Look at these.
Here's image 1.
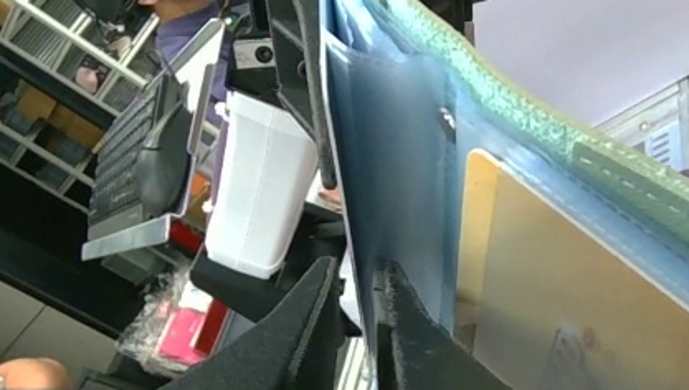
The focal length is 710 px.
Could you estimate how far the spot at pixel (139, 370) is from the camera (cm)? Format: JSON {"value_cm": 383.1}
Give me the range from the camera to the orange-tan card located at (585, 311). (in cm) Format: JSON {"value_cm": 10.3}
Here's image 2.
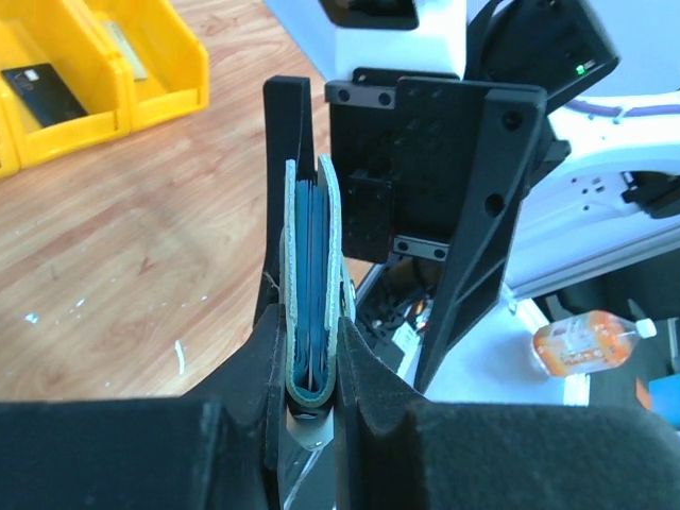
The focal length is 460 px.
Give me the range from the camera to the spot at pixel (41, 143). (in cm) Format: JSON {"value_cm": 39.7}
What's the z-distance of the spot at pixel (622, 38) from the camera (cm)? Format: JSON {"value_cm": 67.2}
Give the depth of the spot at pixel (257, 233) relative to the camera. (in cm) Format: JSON {"value_cm": 58.0}
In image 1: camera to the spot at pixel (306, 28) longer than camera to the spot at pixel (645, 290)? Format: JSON {"value": true}
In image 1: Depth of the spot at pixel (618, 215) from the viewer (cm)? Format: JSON {"value_cm": 8.9}
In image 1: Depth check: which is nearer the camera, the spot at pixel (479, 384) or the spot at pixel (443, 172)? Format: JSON {"value": "spot at pixel (479, 384)"}
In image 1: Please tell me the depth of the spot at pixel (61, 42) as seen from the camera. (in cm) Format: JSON {"value_cm": 423.3}
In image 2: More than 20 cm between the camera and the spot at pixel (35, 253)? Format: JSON {"value": true}
